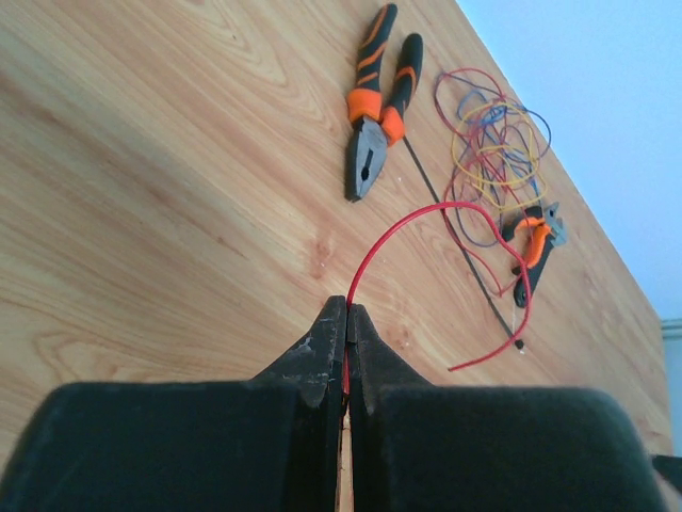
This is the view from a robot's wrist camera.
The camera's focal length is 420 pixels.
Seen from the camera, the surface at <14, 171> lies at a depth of 17.0 centimetres.
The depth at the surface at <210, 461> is 3.1 centimetres.
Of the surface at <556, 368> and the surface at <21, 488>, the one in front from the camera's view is the surface at <21, 488>.
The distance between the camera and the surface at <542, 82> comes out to 57.2 centimetres.
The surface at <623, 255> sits 77.1 centimetres from the camera.
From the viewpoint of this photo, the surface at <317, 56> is 31.1 centimetres away.
